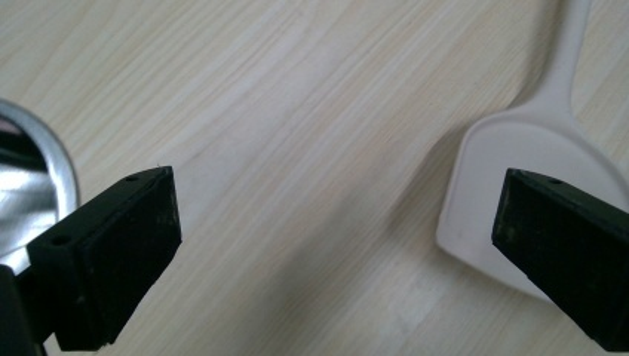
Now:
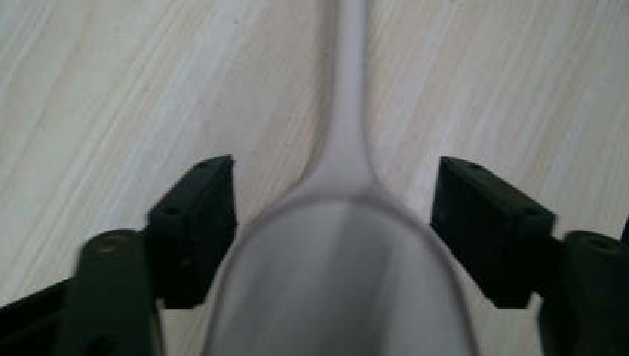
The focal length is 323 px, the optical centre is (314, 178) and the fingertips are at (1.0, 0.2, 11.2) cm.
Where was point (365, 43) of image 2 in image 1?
[587, 15]
